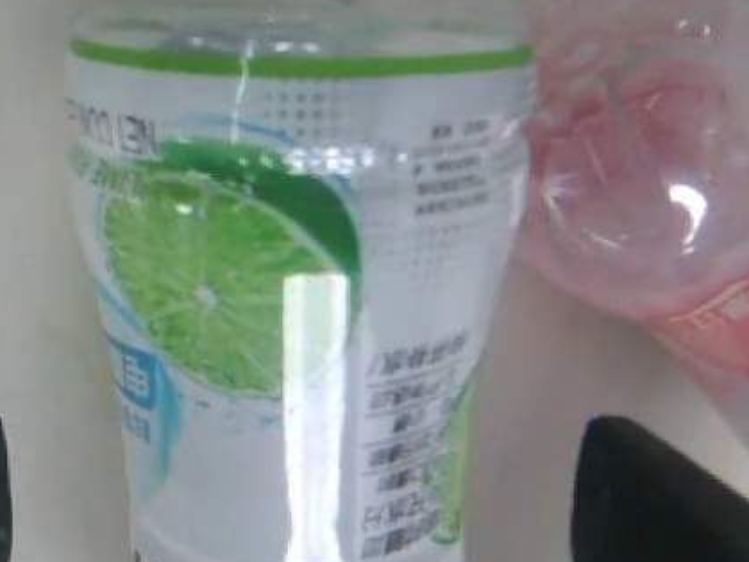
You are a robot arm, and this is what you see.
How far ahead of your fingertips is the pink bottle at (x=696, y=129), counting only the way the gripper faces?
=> 4.1 centimetres
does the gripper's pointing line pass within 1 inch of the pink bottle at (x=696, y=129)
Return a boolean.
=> false
